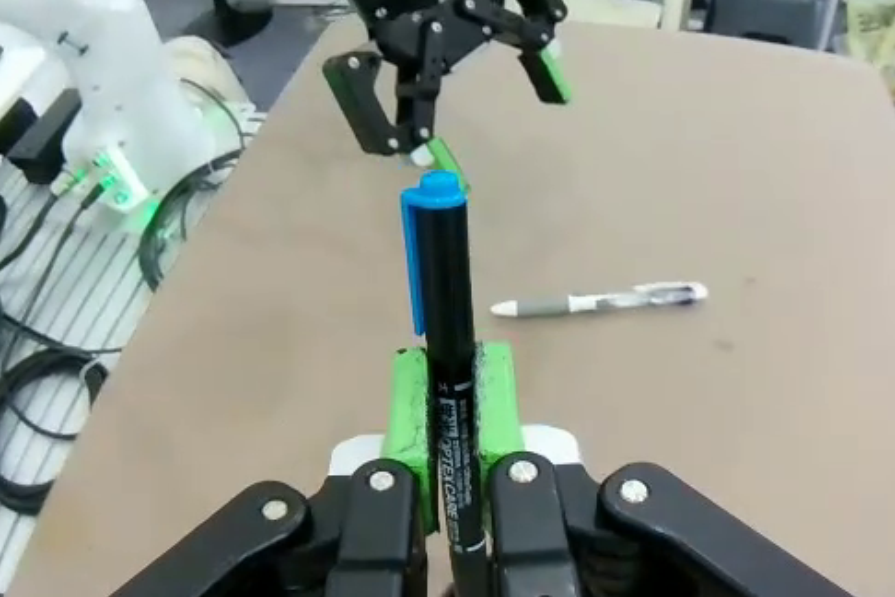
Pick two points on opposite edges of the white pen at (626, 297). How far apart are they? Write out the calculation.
True size ~ 14.3 cm
Opposite edges: (490, 310), (707, 290)
Size in pixels = sqrt((707 - 490)**2 + (310 - 290)**2) = 218 px
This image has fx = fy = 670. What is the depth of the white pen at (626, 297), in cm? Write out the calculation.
Distance = focal length * true size / size in pixels = 670 * 14.3 / 218 = 43.9 cm
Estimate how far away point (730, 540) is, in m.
0.080
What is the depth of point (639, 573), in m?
0.088
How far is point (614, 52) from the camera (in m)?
0.607
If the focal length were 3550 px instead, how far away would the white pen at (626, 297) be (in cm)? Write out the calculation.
Distance = focal length * true size / size in pixels = 3550 * 14.3 / 218 = 232.9 cm
